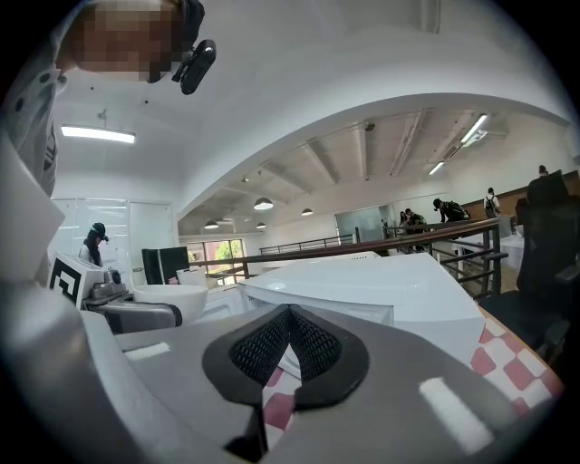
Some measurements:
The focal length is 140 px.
<question>Measure how far point (323,178) and point (221,213) are from each other. Measure in metres. Roughly is fine.</question>
<answer>Approximately 4.4 m</answer>
<question>Point (188,154) and point (287,112): which of them is farther from the lens?</question>
<answer>Point (188,154)</answer>
<question>For this photo, is point (358,300) or point (221,213) closer to the camera?</question>
<answer>Point (358,300)</answer>
